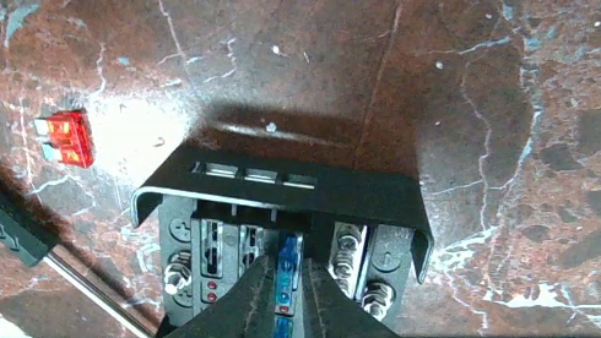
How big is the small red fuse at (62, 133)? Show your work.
True span ≈ 1.8 cm
Edge pixels: (57, 113), (71, 164)
Apparent span = √((71 - 57)² + (164 - 113)²) = 53 px
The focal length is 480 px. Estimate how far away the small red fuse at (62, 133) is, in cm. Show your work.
Depth = focal length × true span / apparent span = 480 × 1.8 / 53 = 16.3 cm
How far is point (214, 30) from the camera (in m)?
0.145
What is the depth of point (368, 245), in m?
0.147
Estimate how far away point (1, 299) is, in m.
0.215
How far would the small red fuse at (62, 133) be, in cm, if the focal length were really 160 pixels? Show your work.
Depth = focal length × true span / apparent span = 160 × 1.8 / 53 = 5.4 cm
